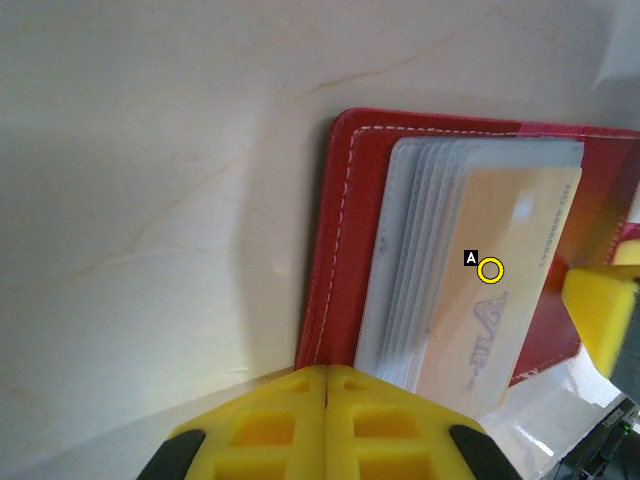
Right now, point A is 2 in from the gripper tips.
